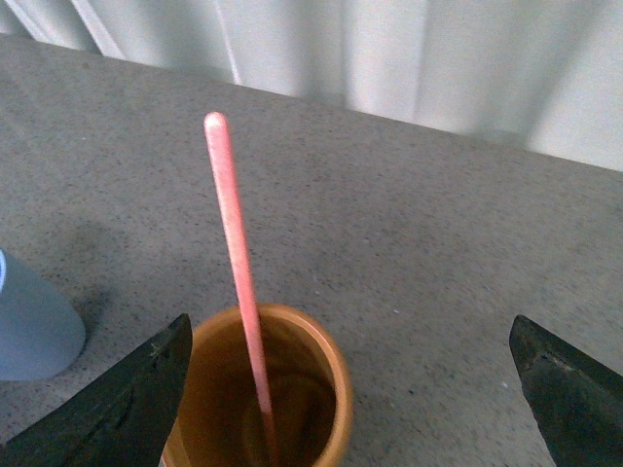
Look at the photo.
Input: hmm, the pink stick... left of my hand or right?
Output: Left
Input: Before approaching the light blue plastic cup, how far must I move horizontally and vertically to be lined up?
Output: 7.3 inches left / 4.3 inches down
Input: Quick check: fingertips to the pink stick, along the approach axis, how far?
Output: 2.0 inches
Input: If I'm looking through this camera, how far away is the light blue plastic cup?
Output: 10.0 inches
